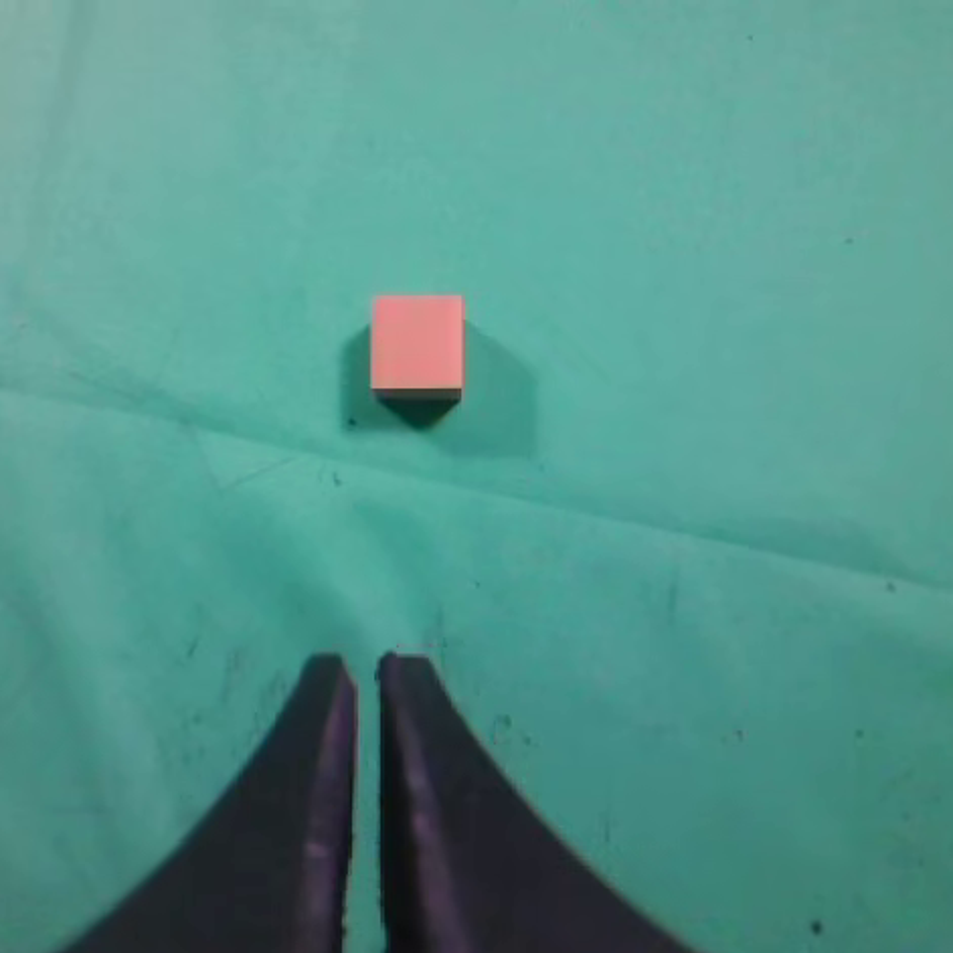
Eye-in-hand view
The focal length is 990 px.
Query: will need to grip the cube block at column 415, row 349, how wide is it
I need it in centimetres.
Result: 3.2 cm
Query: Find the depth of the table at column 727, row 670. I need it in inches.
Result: 13.8 in
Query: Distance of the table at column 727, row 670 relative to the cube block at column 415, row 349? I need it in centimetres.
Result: 15.7 cm
